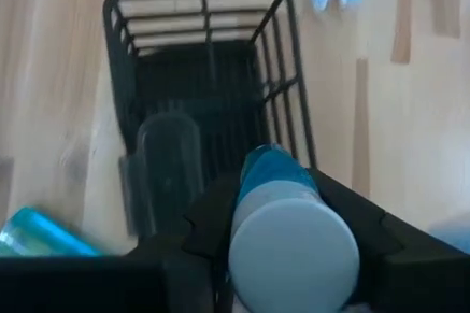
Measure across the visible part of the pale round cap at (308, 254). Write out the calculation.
Real size ≈ 2.3 cm
Edges: (229, 256), (358, 254)
Size in pixels = √((358 − 229)² + (256 − 254)²) = 129 px
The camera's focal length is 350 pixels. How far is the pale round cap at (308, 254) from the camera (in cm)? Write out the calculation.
Distance = focal length × real size ÷ size in pixels = 350 × 2.3 ÷ 129 = 6.2 cm
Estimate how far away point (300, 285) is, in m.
0.060
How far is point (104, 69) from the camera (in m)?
0.224
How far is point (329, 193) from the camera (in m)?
0.086
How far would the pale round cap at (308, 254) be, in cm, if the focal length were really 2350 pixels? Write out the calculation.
Distance = focal length × real size ÷ size in pixels = 2350 × 2.3 ÷ 129 = 41.9 cm
